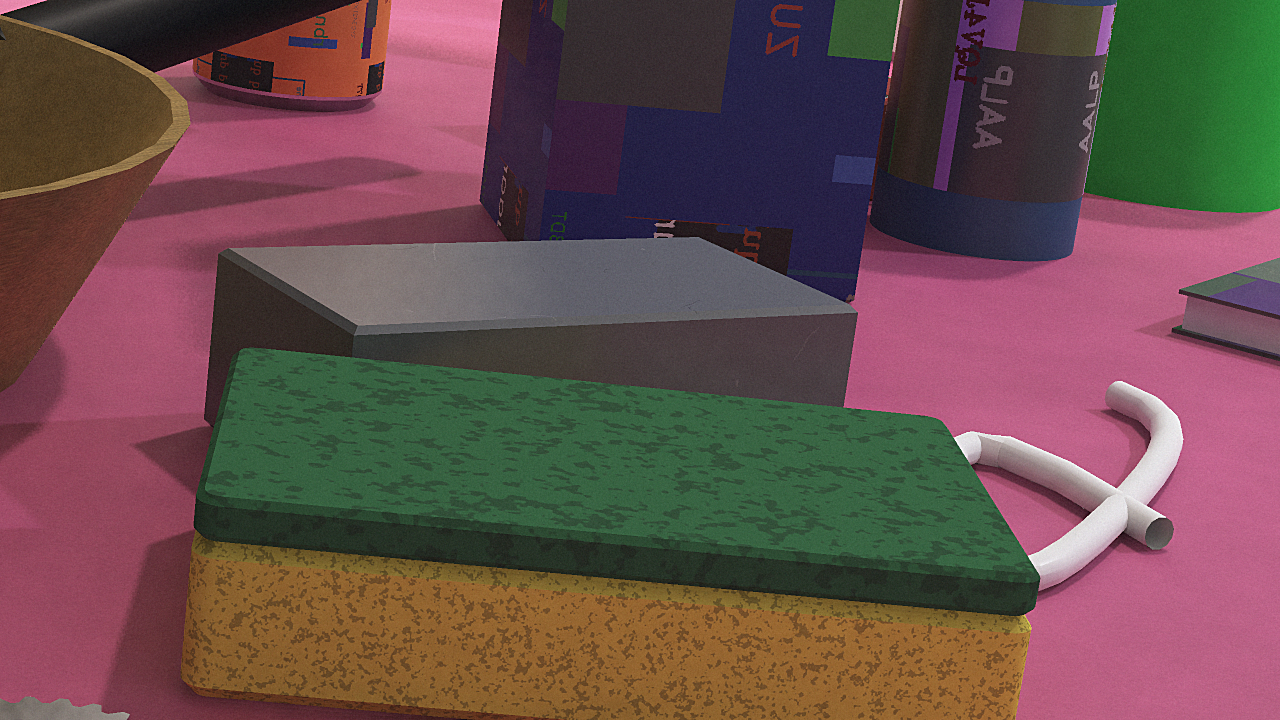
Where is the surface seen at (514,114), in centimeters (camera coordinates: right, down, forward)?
(-2.9, -5.6, 60.5)

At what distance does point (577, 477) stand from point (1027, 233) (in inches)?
12.58

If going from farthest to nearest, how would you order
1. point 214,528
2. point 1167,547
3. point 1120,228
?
point 1120,228
point 1167,547
point 214,528

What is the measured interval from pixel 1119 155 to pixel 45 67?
33.7 cm

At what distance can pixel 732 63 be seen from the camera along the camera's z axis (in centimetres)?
56.8

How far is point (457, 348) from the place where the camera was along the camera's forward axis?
412 millimetres

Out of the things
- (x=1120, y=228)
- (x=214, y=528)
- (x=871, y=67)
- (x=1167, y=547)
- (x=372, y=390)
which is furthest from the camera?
(x=1120, y=228)

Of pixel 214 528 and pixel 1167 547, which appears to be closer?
pixel 214 528

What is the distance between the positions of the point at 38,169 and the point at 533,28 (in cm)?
12.5

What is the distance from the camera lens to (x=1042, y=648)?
395 mm

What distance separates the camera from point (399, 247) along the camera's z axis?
45.4 cm

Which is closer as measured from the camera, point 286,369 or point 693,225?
point 286,369

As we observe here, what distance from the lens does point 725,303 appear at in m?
0.445

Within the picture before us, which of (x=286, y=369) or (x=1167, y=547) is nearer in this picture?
(x=286, y=369)

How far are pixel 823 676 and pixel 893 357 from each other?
0.213 meters

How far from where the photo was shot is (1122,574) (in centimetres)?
43.3

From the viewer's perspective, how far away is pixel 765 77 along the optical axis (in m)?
0.571

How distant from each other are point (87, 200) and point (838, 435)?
0.124 m

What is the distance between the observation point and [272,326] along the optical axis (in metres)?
0.423

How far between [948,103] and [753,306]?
21.7cm

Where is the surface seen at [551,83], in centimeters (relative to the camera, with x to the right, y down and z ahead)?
(-1.9, -5.9, 56.8)

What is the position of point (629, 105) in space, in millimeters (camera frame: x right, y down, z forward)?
(-2, -54, 566)

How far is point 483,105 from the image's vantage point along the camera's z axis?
76.9 centimetres
